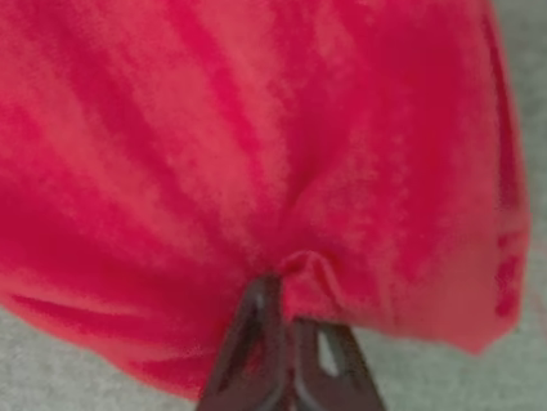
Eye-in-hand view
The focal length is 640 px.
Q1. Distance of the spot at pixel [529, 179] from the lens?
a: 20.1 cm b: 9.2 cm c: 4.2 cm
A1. b

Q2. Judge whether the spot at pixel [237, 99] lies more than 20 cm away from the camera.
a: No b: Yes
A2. a

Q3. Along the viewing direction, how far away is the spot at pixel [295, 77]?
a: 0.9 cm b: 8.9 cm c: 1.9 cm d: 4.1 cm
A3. b

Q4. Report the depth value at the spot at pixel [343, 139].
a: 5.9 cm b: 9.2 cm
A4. b

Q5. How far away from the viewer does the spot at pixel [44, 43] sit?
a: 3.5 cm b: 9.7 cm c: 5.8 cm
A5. b

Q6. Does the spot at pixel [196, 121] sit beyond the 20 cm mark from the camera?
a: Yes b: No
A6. b

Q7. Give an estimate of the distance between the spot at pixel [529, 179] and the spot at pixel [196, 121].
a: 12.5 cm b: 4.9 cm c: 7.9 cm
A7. b

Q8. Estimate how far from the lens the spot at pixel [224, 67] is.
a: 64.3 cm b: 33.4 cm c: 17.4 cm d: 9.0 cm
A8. d

